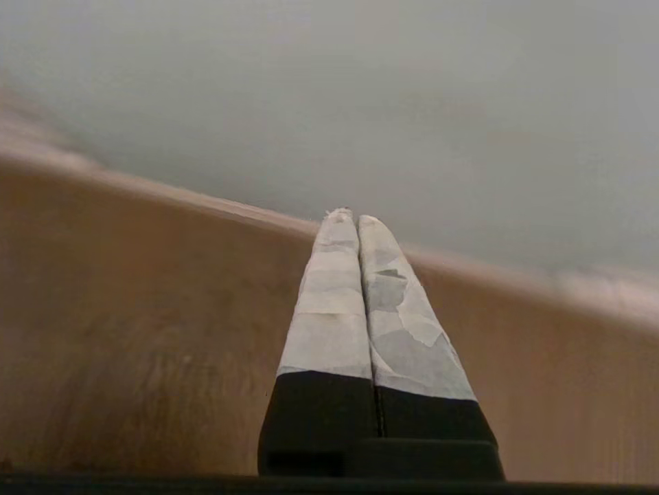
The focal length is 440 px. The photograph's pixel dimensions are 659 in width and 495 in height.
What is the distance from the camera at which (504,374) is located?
2.588ft

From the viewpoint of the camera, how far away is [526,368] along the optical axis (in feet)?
2.602

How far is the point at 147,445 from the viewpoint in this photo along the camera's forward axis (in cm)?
66.8

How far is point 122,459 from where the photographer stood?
660 mm

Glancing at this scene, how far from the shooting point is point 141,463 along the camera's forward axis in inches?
26.12
